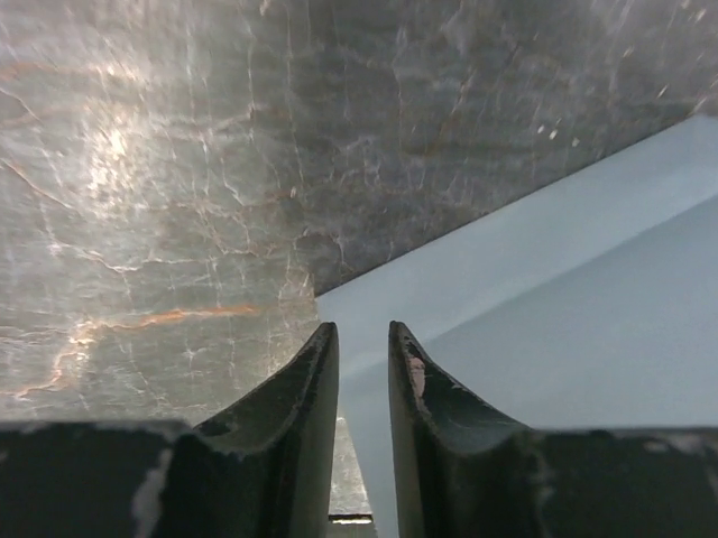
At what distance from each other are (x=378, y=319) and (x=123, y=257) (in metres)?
0.11

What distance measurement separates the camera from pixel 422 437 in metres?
0.07

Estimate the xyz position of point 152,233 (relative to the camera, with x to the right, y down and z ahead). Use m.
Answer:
(-0.087, -0.015, 0.206)

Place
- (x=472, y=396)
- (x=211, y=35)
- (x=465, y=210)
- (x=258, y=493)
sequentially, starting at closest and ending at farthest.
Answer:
(x=258, y=493), (x=472, y=396), (x=211, y=35), (x=465, y=210)

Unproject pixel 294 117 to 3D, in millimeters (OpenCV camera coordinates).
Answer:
(-26, -60, 193)

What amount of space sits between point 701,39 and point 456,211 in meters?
0.13

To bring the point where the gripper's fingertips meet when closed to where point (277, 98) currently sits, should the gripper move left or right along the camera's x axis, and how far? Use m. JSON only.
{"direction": "left", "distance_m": 0.032}

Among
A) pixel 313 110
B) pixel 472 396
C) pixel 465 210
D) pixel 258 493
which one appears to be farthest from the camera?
pixel 465 210

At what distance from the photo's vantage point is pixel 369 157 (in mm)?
209

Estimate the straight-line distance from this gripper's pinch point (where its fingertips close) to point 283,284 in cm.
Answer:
9.3

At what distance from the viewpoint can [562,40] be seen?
0.20 metres

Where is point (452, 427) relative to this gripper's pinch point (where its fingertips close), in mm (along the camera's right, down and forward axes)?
(13, 5, -78)

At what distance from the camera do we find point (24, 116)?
0.567ft

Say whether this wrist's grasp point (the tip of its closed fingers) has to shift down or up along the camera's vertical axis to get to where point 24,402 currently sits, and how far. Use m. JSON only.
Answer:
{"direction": "down", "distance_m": 0.046}

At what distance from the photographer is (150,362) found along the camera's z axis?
24.1 centimetres

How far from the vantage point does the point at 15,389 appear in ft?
0.76

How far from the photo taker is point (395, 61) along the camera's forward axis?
0.623 ft

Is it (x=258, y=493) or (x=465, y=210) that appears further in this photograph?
(x=465, y=210)

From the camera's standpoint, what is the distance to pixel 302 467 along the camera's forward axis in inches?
2.73

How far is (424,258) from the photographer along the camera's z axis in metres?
0.23

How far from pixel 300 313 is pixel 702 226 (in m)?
0.18

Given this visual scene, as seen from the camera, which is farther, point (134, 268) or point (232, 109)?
point (134, 268)

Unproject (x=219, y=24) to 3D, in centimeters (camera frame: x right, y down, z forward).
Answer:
(-4.9, -8.6, 17.1)

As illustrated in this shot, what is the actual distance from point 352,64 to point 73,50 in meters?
0.10

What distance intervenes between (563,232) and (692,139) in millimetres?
83

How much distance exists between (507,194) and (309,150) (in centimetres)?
9.9

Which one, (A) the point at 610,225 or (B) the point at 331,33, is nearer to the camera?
(B) the point at 331,33
